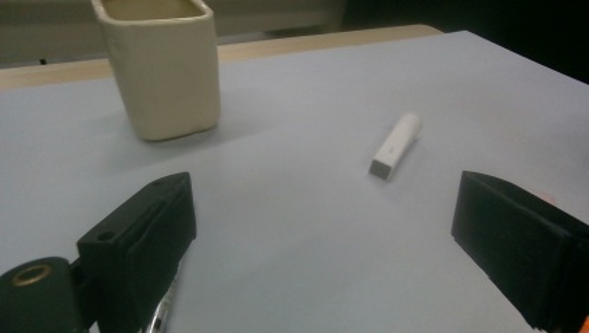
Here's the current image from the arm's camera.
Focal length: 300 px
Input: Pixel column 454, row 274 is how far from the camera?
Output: 0.209 m, roughly.
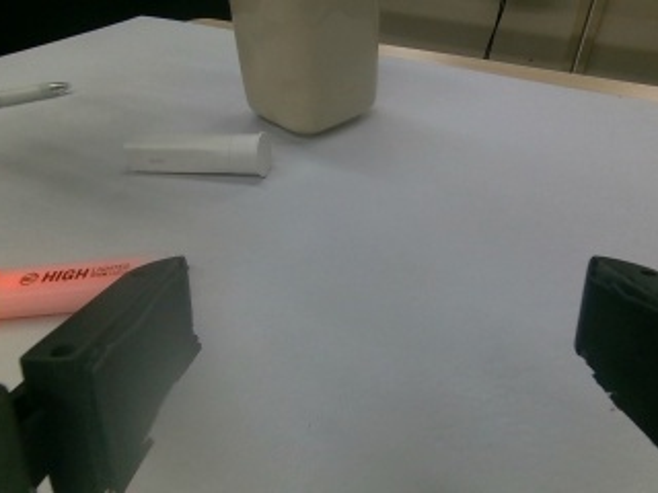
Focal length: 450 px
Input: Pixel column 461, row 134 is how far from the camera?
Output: 0.315 m, roughly.
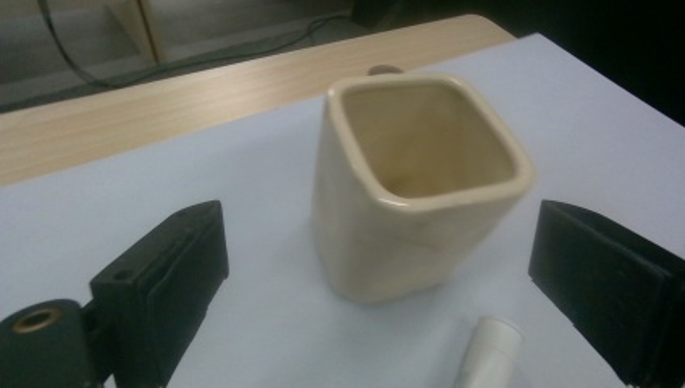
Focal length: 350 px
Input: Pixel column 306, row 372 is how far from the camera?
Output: 0.184 m, roughly.
